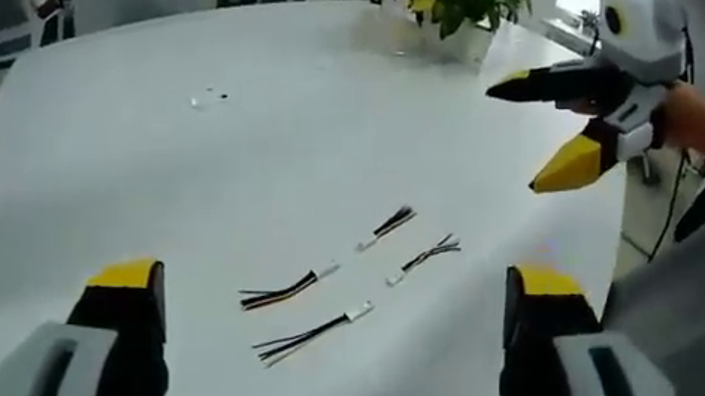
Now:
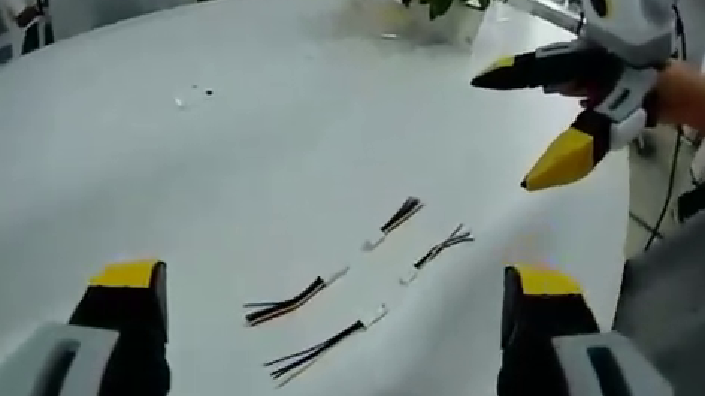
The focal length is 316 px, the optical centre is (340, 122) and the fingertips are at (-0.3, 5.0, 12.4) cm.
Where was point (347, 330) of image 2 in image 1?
[333, 322]
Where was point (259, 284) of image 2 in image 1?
[253, 275]
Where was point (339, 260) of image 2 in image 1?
[331, 257]
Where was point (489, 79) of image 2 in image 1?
[503, 90]
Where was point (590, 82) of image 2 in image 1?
[600, 100]
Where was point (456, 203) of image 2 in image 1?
[449, 212]
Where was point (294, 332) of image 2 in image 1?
[283, 318]
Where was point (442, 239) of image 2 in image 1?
[430, 247]
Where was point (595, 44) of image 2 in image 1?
[608, 62]
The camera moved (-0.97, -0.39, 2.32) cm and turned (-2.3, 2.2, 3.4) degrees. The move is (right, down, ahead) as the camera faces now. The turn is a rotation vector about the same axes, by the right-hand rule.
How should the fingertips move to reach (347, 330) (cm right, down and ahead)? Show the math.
In image 1: (333, 322)
Lens distortion: too large to triangulate
Depth by eye ≈ 19.4 cm
Right of the camera ≈ 0.5 cm
Down from the camera ≈ 15.2 cm
Offset = (right, down, depth) - fingertips = (0.5, 15.2, 19.4) - (-0.3, 5.0, 12.4) = (0.8, 10.2, 7.0) cm
Between the fingers? no
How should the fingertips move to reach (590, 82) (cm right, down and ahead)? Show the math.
In image 1: (600, 100)
Lens distortion: too large to triangulate
Depth by eye ≈ 20.1 cm
Right of the camera ≈ 21.0 cm
Down from the camera ≈ -3.3 cm
Offset = (right, down, depth) - fingertips = (21.0, -3.3, 20.1) - (-0.3, 5.0, 12.4) = (21.3, -8.3, 7.7) cm
Between the fingers? no
